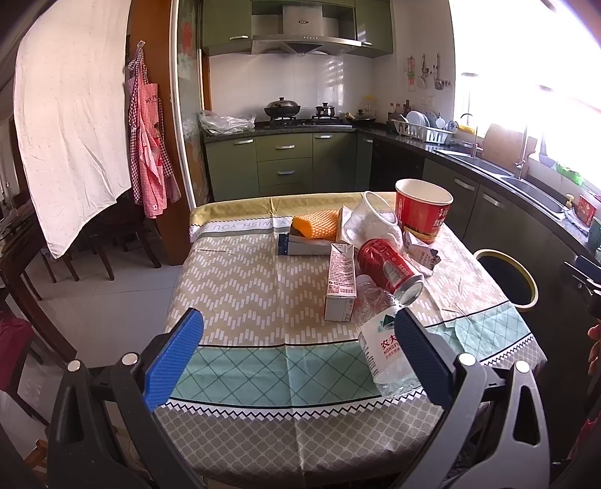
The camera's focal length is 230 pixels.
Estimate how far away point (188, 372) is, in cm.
23.2
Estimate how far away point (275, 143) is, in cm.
170.2
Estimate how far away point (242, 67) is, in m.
1.663
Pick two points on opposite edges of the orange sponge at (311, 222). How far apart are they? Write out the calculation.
Real size ≈ 8.7 cm
Edges: (292, 221), (337, 225)
Apparent size = √((337 − 292)² + (225 − 221)²) = 45 px
